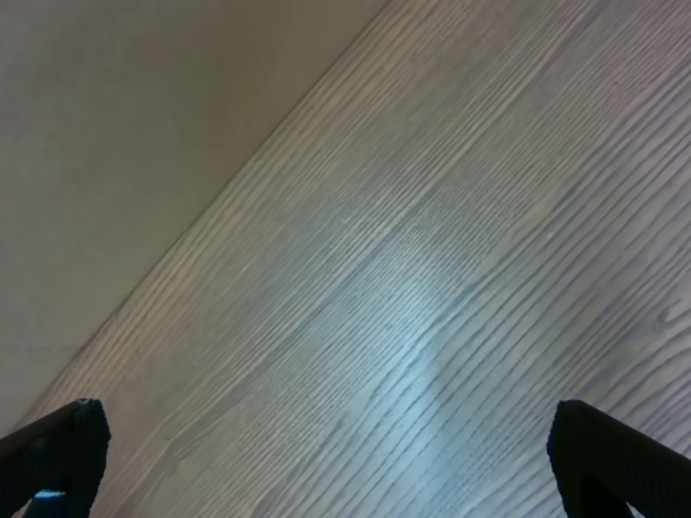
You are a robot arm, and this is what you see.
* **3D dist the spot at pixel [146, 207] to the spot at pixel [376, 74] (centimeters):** 26.3
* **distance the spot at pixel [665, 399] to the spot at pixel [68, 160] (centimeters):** 48.3
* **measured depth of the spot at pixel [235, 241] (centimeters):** 48.3
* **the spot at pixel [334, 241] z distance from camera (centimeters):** 45.3
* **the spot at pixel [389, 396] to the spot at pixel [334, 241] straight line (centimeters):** 15.2
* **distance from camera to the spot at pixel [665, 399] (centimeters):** 36.1
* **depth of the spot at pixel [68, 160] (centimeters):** 33.8
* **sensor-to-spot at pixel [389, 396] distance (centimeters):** 41.4
